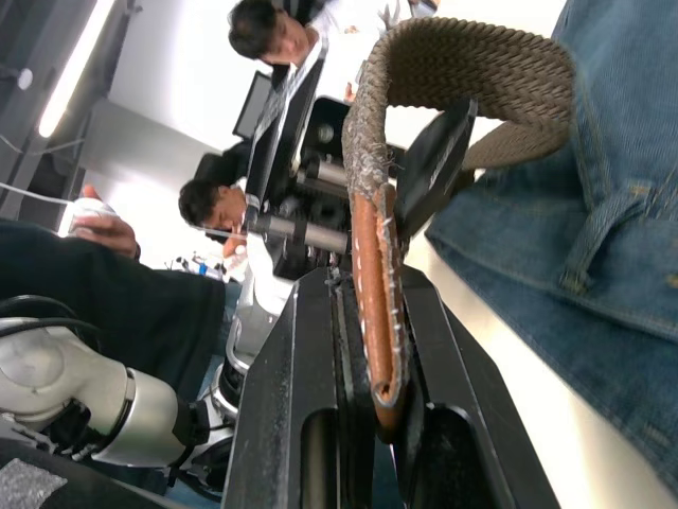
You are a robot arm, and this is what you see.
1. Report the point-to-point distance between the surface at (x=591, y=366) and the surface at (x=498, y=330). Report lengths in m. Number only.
0.071
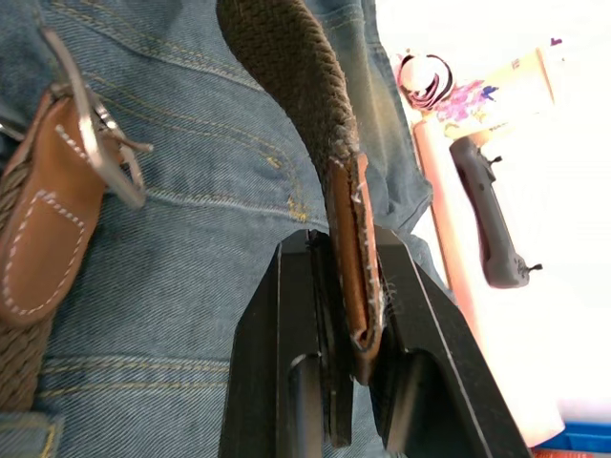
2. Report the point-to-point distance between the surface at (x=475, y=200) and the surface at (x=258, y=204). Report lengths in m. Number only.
0.393
